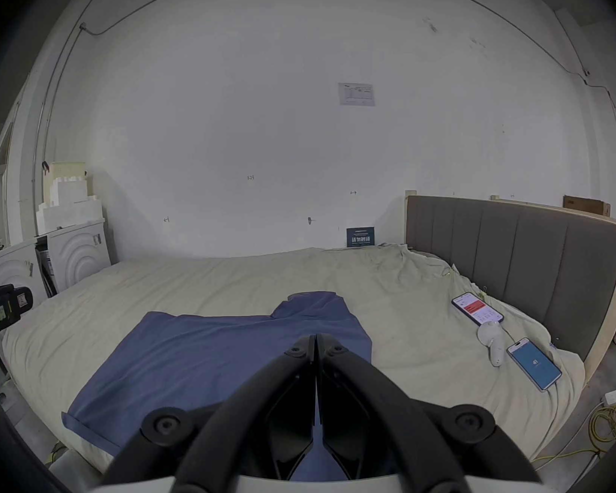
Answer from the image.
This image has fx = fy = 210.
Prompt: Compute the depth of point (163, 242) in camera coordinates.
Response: Approximately 1.30 m.

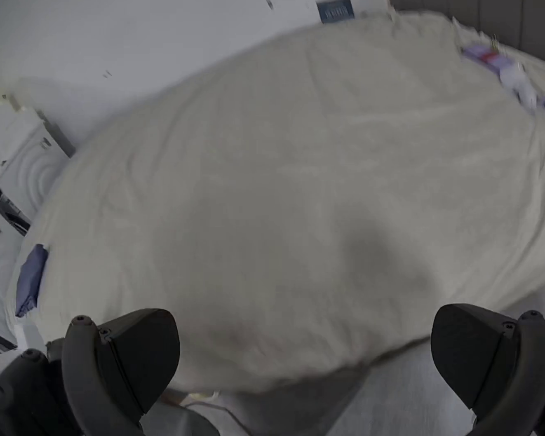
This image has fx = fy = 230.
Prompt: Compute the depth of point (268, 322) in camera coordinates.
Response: Approximately 0.22 m.

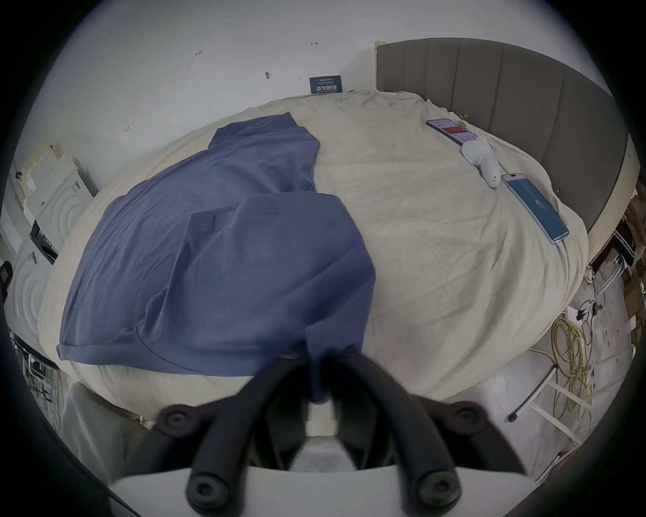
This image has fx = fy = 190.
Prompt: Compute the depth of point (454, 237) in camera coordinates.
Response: Approximately 0.16 m.

